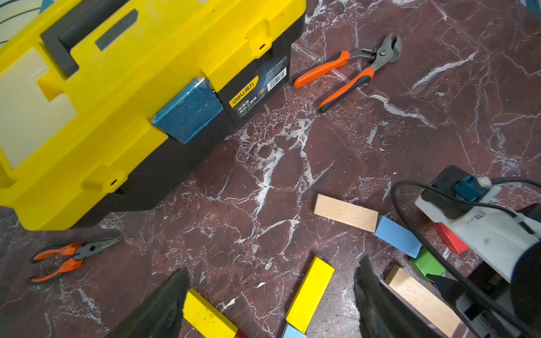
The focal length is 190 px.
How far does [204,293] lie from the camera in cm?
29.4

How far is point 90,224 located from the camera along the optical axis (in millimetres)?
213

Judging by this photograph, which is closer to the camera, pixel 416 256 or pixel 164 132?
pixel 164 132

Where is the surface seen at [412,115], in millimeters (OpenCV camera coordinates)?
(238, -83, 317)

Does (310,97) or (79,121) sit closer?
(79,121)

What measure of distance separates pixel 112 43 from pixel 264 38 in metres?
0.14

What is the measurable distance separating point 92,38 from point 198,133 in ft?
0.41

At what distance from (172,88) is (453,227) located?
280 mm

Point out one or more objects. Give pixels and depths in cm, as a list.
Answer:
- big pliers [365, 75]: 31.8 cm

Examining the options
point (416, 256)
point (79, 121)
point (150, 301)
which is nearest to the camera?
point (150, 301)

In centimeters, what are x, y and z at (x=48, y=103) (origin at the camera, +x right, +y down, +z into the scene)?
(-20.0, -5.4, 17.0)

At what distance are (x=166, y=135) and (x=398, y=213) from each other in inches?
12.63

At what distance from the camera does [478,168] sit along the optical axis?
0.957ft

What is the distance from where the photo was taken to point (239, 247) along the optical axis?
30.2 centimetres

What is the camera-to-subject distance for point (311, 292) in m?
0.27

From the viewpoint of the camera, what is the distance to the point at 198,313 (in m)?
0.28

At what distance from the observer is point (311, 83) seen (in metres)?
0.34

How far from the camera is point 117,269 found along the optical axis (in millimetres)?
313
